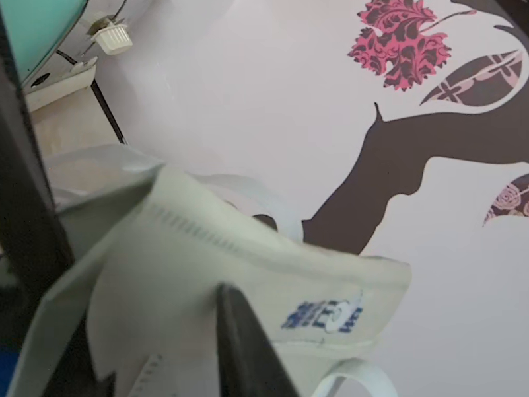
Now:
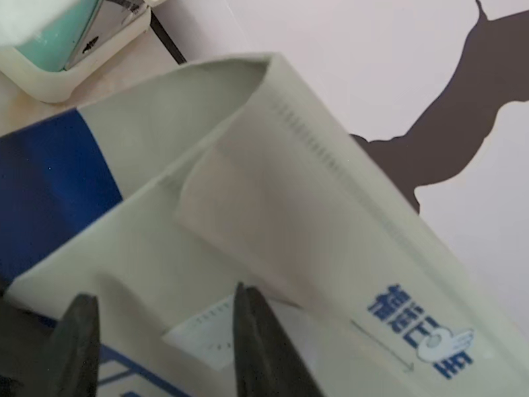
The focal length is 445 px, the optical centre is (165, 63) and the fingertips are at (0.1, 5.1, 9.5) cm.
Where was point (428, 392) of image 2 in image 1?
[336, 345]
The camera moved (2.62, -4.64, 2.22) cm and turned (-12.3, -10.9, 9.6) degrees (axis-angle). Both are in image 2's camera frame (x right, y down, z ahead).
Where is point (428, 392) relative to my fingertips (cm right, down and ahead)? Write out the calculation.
In image 1: (336, 345)
Lens distortion: small
Corrected for the turn = (336, 345) rotated by (12.3, 10.9, -9.6) degrees = (457, 209)
Parallax in y = 209 − 392 = -183 px
Pixels from centre = 209 − 63 = 146 px
Depth = (focal length × move down − pixels from centre × move ahead) / parallax = (445 × (-4.64) − 146 × 2.22) / (-183) = (-2064.8 − 324.12) / (-183) = -2388.92 / (-183) = 13.1 cm
Right of the camera ≈ 7.8 cm
Down from the camera ≈ 9.1 cm
Offset = (right, down, depth) − fingertips = (7.8, 9.1, 13.1) − (0.1, 5.1, 9.5) = (7.7, 4.0, 3.6) cm
Between the fingers? no
